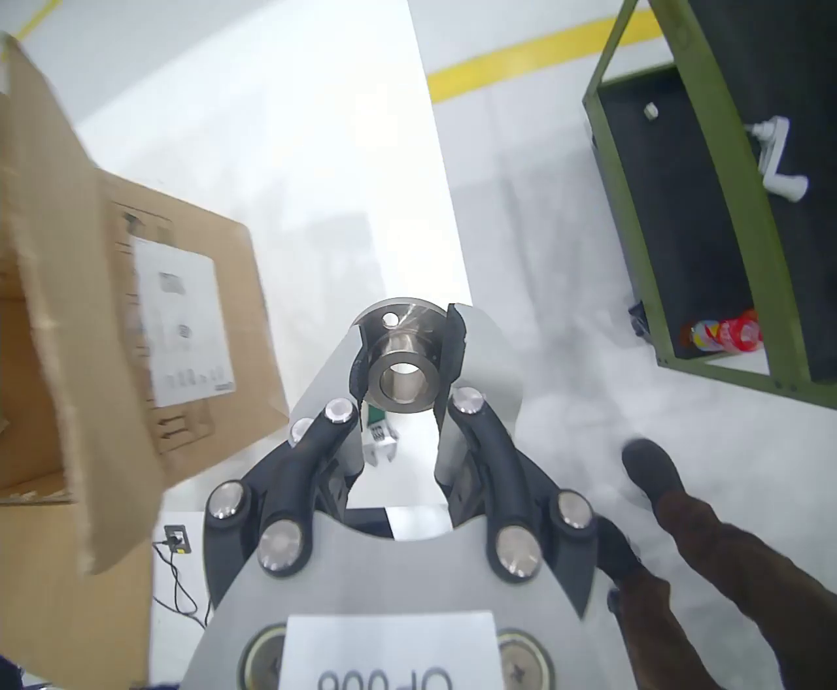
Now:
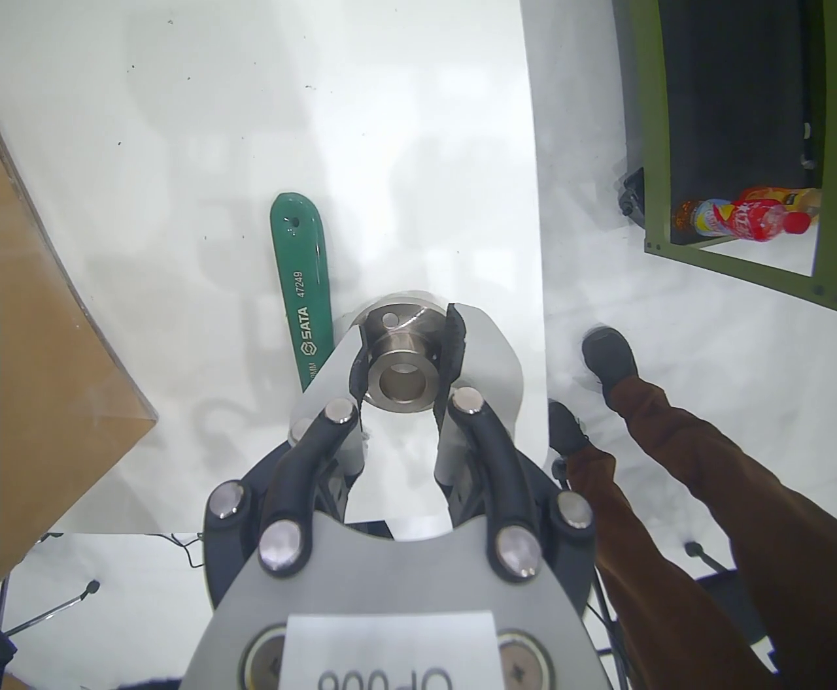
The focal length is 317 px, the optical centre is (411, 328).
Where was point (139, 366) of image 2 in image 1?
[295, 393]
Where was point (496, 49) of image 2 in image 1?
[458, 268]
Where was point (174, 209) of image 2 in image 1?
[332, 322]
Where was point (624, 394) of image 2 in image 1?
[669, 508]
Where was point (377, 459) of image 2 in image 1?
[406, 457]
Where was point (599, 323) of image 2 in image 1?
[636, 434]
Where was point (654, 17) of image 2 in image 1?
[627, 197]
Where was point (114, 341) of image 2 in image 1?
[287, 379]
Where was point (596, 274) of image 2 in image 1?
[623, 387]
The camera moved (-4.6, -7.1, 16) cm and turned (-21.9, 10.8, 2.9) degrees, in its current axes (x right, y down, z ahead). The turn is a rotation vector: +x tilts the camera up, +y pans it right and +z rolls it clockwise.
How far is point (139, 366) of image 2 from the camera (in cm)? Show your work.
In image 1: (295, 393)
Lens distortion: too large to triangulate
Estimated depth ≈ 16.6 cm
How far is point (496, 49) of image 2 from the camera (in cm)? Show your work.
In image 1: (458, 268)
Lens distortion: too large to triangulate
Estimated depth ≈ 10.7 cm
